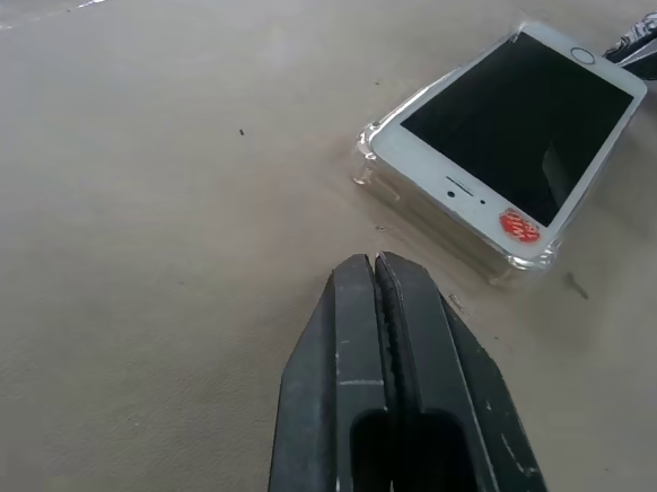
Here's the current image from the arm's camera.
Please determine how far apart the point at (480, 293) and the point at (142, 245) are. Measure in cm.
The distance is about 8.4cm.
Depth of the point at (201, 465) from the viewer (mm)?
Looks like 80mm.
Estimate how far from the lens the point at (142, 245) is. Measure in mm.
About 99mm.
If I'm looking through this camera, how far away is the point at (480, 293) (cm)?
Close to 11.6cm.
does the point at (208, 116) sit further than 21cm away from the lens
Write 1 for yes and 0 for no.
0
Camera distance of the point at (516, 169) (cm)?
Approximately 12.8cm.
